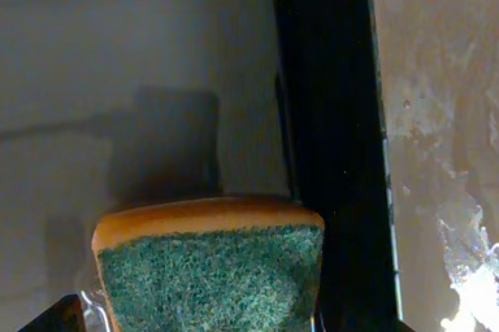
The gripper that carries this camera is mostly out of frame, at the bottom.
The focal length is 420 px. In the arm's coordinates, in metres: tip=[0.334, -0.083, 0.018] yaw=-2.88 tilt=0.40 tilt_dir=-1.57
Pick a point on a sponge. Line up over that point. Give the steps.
Sponge: at (208, 262)
Where the gripper would land: (212, 315)
Gap right in the image ~ -0.001 m
Gap up in the image ~ 0.014 m
Image right, in the arm's axes = (cos(yaw), sin(yaw)) = (cos(-2.88), sin(-2.88)) = (-0.966, -0.259)
Image up, in the arm's axes = (-sin(yaw), cos(yaw)) = (0.259, -0.966)
Move = gap right * image right + gap up * image up = -0.001 * (-0.966, -0.259) + 0.014 * (0.259, -0.966) = (0.005, -0.013) m
New position = tip + move = (0.334, -0.083) + (0.005, -0.013) = (0.339, -0.096) m
Length of the move = sqrt(0.005**2 + (-0.013)**2) = 0.014 m
Lined up before the move (within 0.02 m)? 0.014 < 0.02, so yes
